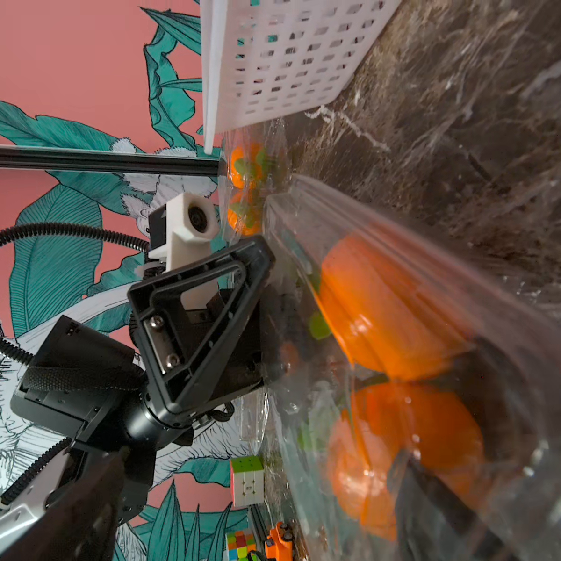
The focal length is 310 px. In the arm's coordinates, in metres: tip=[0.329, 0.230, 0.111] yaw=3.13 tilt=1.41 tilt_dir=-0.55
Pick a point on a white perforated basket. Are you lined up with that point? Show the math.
White perforated basket: at (286, 51)
Where the gripper would land, going straight down: (535, 444)
Offset right in the image ≈ -0.063 m
Offset up in the image ≈ 0.176 m
Image right, in the arm's axes = (cos(yaw), sin(yaw)) = (cos(3.13), sin(3.13)) = (-1.000, 0.012)
Image up, in the arm's axes = (-sin(yaw), cos(yaw)) = (-0.012, -1.000)
Move = offset right × image right + offset up × image up = -0.063 × (-1.000, 0.012) + 0.176 × (-0.012, -1.000) = (0.061, -0.177) m
Goal = tip + move = (0.329, 0.230) + (0.061, -0.177) = (0.390, 0.053) m
Length of the move = √(0.061² + (-0.177)²) = 0.187 m
Lined up (within 0.02 m)? 0.187 ≥ 0.02, so no
